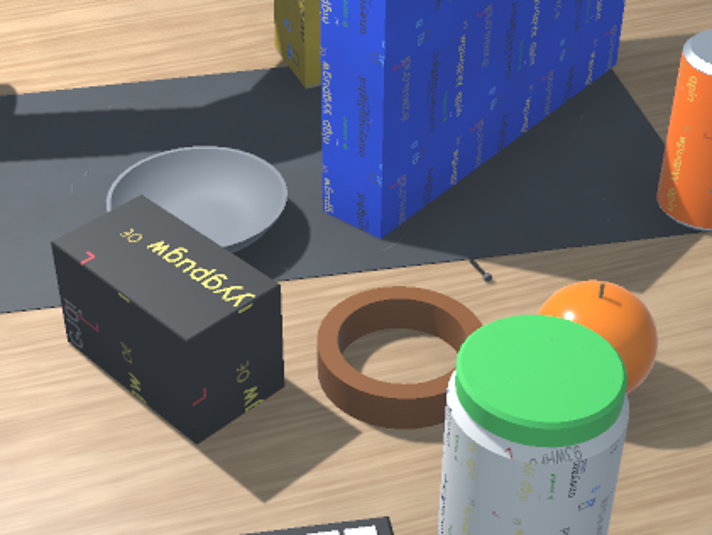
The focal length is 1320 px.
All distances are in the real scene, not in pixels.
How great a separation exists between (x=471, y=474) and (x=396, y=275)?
0.947 feet

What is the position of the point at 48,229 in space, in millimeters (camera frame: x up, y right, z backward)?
(26, -214, -905)

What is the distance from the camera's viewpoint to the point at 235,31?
1133mm

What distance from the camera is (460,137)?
92.8cm

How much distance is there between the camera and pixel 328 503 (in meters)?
0.71

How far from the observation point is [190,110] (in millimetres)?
1029

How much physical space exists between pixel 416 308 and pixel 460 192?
0.503 ft

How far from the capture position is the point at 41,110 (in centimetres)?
102.9

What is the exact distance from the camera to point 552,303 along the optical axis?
0.76 meters

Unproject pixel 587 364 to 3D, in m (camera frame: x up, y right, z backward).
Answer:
(-0.043, 0.102, -0.591)

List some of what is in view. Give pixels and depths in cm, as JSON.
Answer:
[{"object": "box", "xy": [469, 19], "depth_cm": 87.2}, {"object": "bowl", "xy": [208, 192], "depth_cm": 93.1}, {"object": "jar", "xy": [530, 471], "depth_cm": 57.5}]

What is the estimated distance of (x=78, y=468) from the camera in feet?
2.40

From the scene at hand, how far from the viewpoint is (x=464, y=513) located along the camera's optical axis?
614 mm
